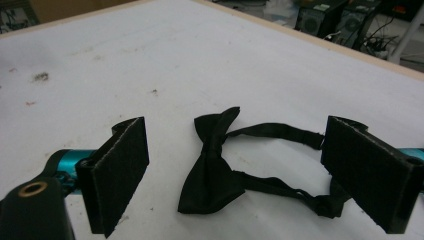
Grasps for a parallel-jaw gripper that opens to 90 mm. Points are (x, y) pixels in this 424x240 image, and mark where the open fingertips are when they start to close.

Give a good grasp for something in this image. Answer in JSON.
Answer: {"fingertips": [[185, 156], [238, 158]]}

